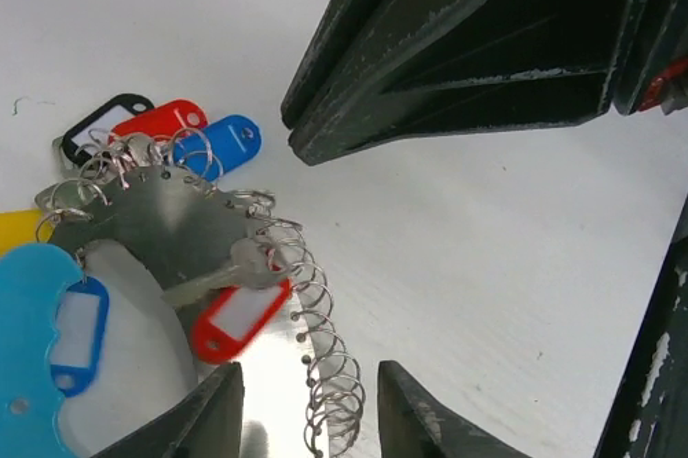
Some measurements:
[request] What's the distance from the claw tips to the light-blue handle at x=22, y=289? Give it in cm. Digits only.
[reply] 11.9
[request] Measure the gap from the fingertips to the red-tagged key at x=223, y=330. Give it in cm. Digits only.
[reply] 6.8
[request] Tell me if the key tag at x=235, y=139 is further right than the fingers. (Y/N)
[reply] N.
[request] find the forward offset of the key tag at x=235, y=139 from the fingertips along the gripper's axis
Give it in cm. Digits only.
[reply] 13.5
